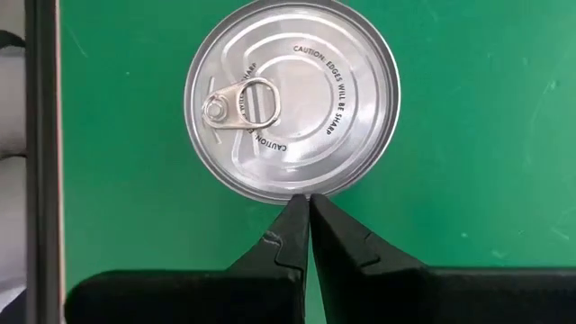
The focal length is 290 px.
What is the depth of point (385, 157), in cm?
14.4
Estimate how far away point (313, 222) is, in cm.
9.1
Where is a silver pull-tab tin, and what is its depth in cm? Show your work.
Location: (222, 116)
Opposite edges: (203, 103), (279, 103)
Size in pixels = 279 - 203 = 76 px
True size: about 3.1 cm
Distance = focal length * true size / size in pixels = 290 * 3.1 / 76 = 11.8 cm
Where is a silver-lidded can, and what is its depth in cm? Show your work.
Location: (302, 45)
Opposite edges: (184, 101), (400, 101)
Size in pixels = 400 - 184 = 216 px
True size: about 8.7 cm
Distance = focal length * true size / size in pixels = 290 * 8.7 / 216 = 11.7 cm
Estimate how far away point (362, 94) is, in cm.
11.6
